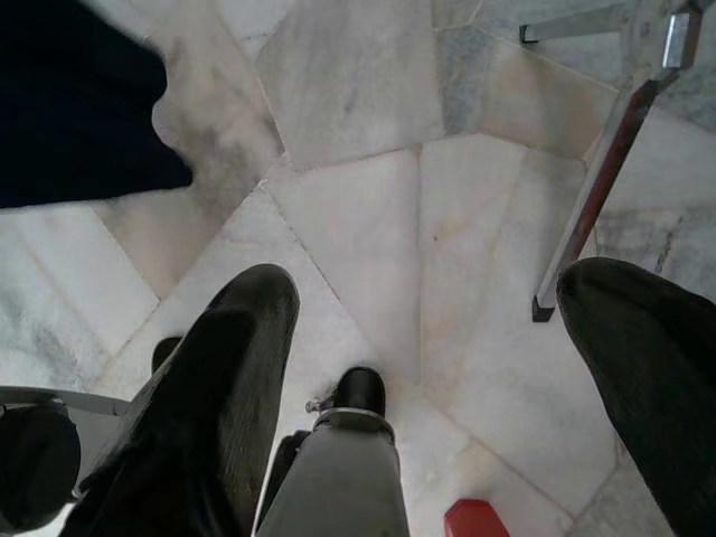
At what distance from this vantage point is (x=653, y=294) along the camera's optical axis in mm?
74

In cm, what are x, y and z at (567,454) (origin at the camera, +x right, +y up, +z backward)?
(28.9, -26.9, -62.5)

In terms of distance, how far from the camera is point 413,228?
0.661 m

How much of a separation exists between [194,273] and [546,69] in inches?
23.83

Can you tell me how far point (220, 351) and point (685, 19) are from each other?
39.0cm

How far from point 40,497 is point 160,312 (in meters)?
0.370

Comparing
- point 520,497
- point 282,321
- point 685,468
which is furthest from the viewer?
point 520,497

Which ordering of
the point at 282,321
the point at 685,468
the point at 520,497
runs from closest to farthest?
the point at 685,468, the point at 282,321, the point at 520,497

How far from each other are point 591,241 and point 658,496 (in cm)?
63.8

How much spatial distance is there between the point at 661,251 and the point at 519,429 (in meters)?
0.321

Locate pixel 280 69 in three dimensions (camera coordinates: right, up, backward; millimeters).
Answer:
(-125, 298, -697)

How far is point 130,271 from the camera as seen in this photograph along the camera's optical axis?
2.255ft

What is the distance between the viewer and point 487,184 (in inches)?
25.85

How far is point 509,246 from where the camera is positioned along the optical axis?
648 millimetres

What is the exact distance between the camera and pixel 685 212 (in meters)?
0.634

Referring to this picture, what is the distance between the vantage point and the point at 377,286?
25.89 inches

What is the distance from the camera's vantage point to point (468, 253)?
0.652 metres

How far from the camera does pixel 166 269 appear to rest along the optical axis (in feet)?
2.244

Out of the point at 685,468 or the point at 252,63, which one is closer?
the point at 685,468

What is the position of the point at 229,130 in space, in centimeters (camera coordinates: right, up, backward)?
(-20.3, 20.4, -69.6)

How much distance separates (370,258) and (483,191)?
19.1cm

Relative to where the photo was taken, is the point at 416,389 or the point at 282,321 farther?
the point at 416,389

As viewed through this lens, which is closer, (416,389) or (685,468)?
(685,468)
